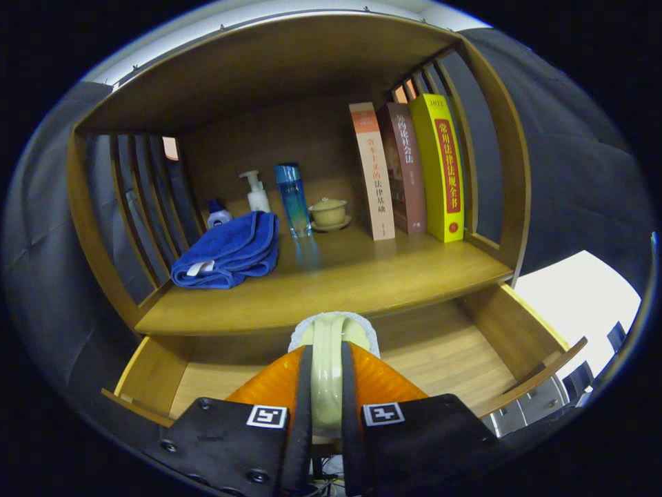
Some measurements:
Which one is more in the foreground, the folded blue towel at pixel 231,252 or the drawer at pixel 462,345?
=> drawer
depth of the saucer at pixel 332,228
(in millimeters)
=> 497
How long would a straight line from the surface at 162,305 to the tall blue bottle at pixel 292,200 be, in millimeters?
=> 367
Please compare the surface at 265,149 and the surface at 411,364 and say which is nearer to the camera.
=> surface at 411,364
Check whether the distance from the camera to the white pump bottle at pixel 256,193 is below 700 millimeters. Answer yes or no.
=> yes
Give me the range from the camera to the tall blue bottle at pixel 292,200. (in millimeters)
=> 494
